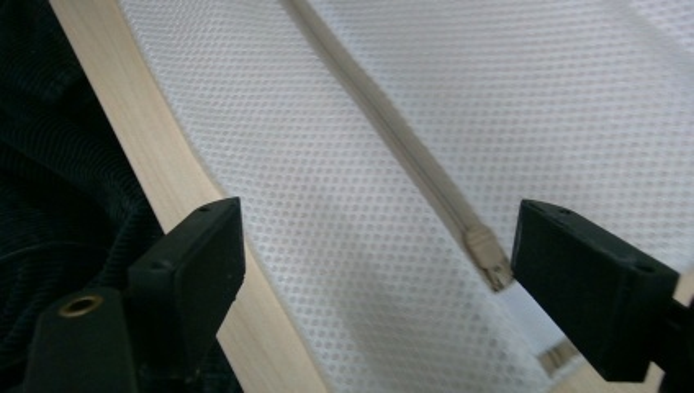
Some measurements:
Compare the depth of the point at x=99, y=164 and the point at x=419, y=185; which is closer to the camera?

the point at x=419, y=185

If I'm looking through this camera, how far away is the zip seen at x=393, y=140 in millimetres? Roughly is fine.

156 mm

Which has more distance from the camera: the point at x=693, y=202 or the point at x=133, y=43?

the point at x=133, y=43

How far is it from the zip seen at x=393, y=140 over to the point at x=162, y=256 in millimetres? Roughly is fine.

111 mm

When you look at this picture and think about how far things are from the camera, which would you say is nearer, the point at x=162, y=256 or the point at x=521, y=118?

the point at x=162, y=256

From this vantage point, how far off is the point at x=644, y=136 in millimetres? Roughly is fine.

139 mm

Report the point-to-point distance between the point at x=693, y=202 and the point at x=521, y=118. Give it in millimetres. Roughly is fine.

68 mm

